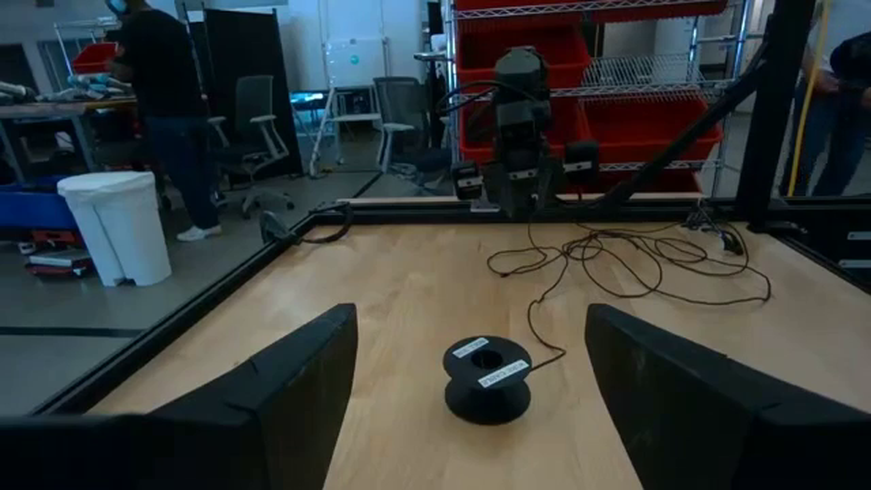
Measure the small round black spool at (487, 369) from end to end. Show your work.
Physical size ≈ 6.9 cm
Endpoints: (487, 336), (487, 423)
Size in pixels = 423 - 336 = 87 px
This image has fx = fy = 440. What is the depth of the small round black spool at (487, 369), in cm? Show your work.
Depth = focal length * physical size / size in pixels = 440 * 6.9 / 87 = 34.9 cm
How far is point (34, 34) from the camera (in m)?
4.018
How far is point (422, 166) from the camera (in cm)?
332.2
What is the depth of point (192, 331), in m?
0.473
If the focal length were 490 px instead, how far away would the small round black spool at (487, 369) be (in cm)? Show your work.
Depth = focal length * physical size / size in pixels = 490 * 6.9 / 87 = 38.9 cm
